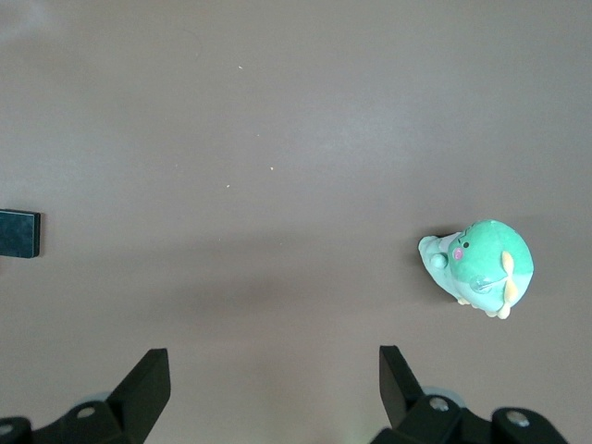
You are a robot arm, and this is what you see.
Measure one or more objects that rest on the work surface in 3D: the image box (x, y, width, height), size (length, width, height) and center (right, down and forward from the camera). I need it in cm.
- green plush toy: [419, 219, 115, 100], [12.1, 10.0, 17.3], [26.1, 5.4, 54.3] cm

